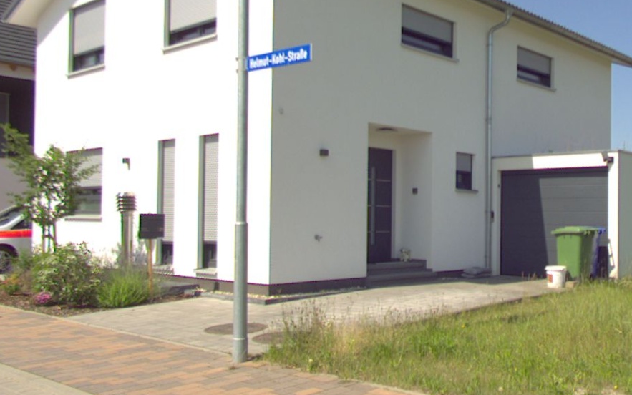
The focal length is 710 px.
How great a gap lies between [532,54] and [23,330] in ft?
39.9

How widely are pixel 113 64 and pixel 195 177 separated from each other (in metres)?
3.80

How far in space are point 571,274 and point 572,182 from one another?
227cm

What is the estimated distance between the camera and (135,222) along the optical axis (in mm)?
14157

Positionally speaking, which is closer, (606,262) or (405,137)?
(606,262)

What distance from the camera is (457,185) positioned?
14.3 m

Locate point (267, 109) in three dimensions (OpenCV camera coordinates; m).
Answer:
(-0.71, -1.31, 11.27)

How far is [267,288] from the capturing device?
1118 centimetres

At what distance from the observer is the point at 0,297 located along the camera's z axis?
13.2 m

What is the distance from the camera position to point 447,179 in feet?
46.3

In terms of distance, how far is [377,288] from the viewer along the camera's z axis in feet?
41.1

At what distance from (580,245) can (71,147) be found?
35.5 feet

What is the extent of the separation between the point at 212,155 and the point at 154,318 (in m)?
3.46

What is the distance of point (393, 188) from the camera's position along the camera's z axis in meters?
14.3

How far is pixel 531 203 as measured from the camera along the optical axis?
14378 millimetres

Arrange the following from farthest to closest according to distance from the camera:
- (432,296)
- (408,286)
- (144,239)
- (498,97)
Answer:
(498,97) → (144,239) → (408,286) → (432,296)

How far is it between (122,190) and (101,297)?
368 cm

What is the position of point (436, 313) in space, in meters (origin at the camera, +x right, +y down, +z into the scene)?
(1.60, 1.48, 9.27)

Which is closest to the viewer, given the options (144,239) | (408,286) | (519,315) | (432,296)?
(519,315)

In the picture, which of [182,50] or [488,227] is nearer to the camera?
[182,50]

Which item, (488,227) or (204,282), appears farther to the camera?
(488,227)

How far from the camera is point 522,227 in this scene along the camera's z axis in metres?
14.5

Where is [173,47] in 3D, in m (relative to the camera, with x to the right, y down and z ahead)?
(-2.45, -2.58, 13.28)
